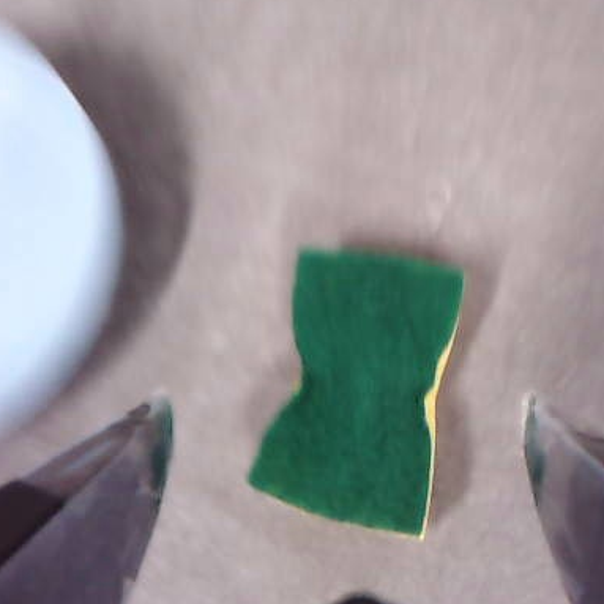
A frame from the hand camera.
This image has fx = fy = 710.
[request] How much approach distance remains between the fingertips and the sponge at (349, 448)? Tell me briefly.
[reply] About 10.0 centimetres, forward only.
